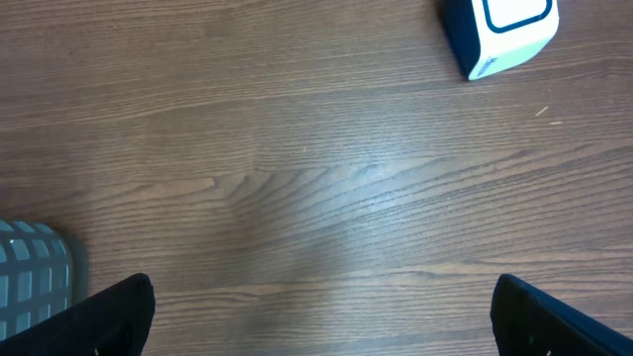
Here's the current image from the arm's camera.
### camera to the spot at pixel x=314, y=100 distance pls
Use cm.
Approximately 37.9 cm

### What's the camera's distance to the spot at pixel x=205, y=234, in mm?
Approximately 359 mm

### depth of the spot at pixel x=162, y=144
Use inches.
Approximately 14.6 in

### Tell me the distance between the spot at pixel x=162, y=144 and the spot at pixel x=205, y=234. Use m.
Approximately 0.116 m

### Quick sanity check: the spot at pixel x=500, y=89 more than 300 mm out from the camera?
Yes

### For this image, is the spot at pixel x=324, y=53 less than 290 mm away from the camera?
No

